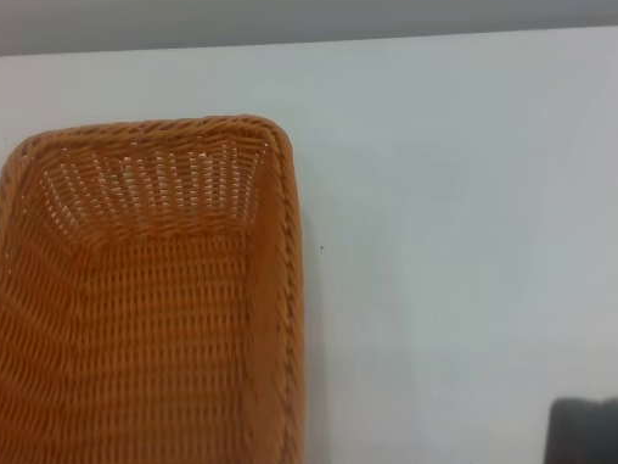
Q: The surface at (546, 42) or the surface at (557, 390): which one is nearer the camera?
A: surface at (557, 390)
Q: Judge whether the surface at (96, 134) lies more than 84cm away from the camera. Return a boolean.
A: False
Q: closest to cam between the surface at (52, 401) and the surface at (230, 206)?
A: surface at (52, 401)
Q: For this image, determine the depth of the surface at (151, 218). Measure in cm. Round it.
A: 56
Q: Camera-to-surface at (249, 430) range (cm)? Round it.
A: 47
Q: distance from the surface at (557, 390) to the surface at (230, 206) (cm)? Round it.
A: 27
